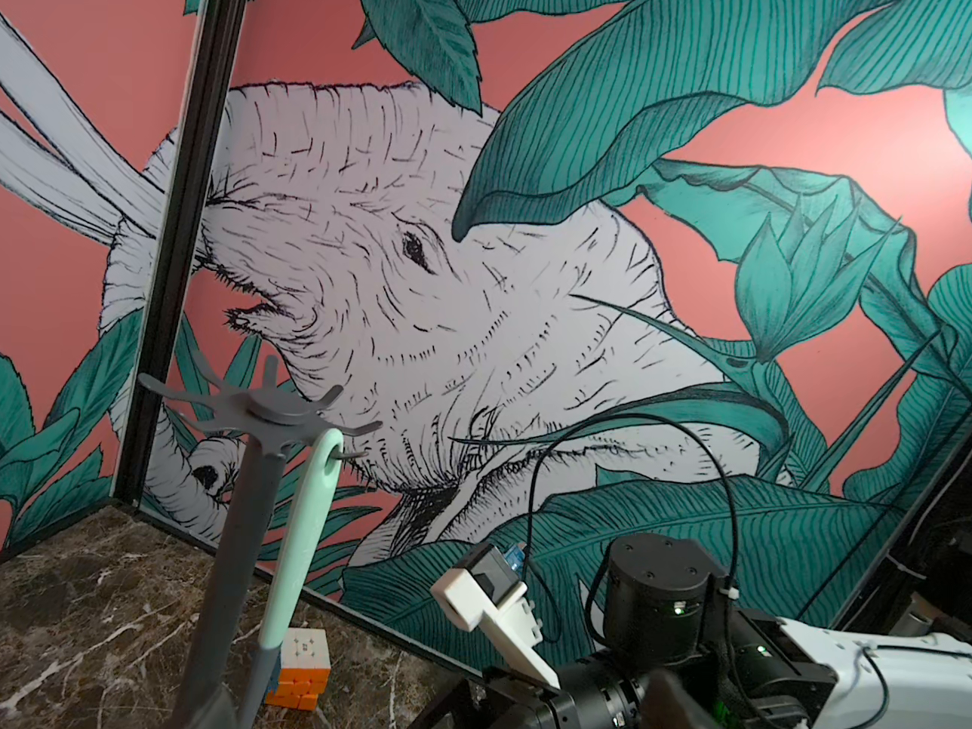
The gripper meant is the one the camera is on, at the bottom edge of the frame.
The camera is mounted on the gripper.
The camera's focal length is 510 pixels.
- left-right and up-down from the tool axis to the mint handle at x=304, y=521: Left 5.4 centimetres, down 4.5 centimetres.
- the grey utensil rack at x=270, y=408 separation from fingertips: 14.6 centimetres.
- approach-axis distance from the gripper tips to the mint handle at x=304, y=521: 11.1 centimetres.
